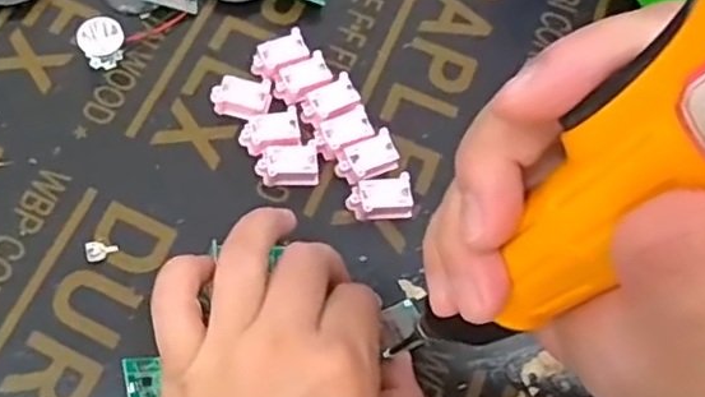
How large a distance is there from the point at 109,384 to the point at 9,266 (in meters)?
0.07

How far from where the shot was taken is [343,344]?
25.6cm

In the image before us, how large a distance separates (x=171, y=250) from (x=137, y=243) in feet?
0.06

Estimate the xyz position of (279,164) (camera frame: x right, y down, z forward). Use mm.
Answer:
(-36, -17, 346)

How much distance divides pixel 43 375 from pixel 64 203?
8.2 cm

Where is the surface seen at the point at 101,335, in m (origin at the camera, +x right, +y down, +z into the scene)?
(-0.112, 0.061, 0.311)

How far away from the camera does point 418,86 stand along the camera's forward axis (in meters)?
0.39

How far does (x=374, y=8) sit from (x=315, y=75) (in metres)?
0.07

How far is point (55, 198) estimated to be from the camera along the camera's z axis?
0.33 m

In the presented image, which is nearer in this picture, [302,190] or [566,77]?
[566,77]

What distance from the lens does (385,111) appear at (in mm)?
381

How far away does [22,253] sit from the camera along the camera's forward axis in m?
0.32

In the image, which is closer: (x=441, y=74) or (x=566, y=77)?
(x=566, y=77)

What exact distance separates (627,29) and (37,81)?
29.1 cm

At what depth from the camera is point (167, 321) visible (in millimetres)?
262

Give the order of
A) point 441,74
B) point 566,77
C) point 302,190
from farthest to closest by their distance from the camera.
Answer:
1. point 441,74
2. point 302,190
3. point 566,77

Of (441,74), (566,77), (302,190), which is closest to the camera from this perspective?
(566,77)

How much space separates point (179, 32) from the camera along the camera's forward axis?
380 millimetres

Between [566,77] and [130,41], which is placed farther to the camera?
[130,41]

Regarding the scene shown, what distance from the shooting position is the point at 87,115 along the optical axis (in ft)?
1.16

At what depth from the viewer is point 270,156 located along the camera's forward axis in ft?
1.15

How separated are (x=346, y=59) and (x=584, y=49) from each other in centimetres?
22.7

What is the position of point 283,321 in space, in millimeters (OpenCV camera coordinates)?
(-25, 44, 259)
